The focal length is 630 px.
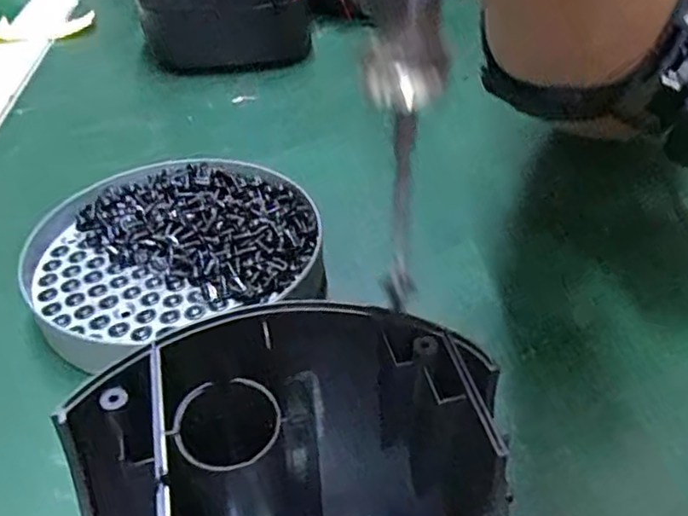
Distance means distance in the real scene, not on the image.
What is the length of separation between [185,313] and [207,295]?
0.011m

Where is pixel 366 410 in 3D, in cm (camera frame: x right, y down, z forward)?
(0.6, 3.9, 16.1)

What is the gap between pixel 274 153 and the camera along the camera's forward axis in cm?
33.9

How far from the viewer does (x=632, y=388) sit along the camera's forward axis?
21.2cm

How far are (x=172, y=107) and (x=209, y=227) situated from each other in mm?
152

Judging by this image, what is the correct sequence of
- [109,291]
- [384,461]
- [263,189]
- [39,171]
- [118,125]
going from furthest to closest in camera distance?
[118,125], [39,171], [263,189], [109,291], [384,461]

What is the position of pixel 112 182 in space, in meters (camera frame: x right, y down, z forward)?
(-0.101, -0.033, 0.277)

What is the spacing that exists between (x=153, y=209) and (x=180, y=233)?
0.020 metres

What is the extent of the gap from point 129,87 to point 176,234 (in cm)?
19.2

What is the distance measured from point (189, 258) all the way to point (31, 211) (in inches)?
4.13

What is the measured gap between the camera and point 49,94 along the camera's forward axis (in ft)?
1.302

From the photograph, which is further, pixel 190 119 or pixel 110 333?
pixel 190 119

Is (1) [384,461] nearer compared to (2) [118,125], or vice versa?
(1) [384,461]

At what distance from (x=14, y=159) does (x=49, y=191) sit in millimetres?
38

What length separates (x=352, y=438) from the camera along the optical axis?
159 mm

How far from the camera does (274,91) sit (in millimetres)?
393

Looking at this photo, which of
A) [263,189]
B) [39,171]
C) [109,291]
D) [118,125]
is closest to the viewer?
[109,291]

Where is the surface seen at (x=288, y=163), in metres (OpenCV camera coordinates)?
(-0.029, -0.050, 0.337)

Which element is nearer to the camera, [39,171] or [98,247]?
[98,247]

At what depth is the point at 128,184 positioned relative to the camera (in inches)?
10.97

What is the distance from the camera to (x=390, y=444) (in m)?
0.159

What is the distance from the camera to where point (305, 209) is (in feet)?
0.863

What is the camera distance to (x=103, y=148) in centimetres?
34.8
